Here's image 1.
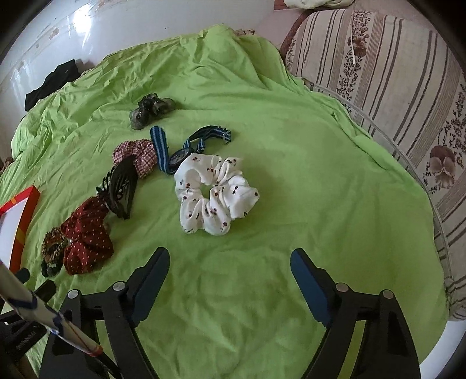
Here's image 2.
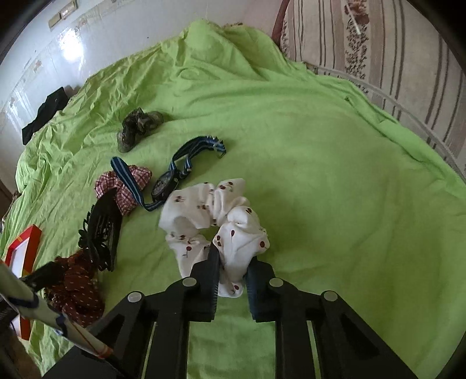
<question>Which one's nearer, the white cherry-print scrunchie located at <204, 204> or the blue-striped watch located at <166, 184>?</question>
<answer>The white cherry-print scrunchie</answer>
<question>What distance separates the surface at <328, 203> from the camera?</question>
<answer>Approx. 0.138 metres</answer>
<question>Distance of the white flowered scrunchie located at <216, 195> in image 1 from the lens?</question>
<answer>Approx. 0.159 metres</answer>
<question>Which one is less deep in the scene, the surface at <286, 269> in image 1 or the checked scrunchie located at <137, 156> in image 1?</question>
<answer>The surface at <286, 269> in image 1</answer>
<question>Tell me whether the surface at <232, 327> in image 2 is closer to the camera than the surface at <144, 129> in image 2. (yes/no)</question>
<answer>Yes</answer>
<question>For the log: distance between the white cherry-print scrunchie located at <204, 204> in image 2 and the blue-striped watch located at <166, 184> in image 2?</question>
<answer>Approx. 0.081 metres</answer>
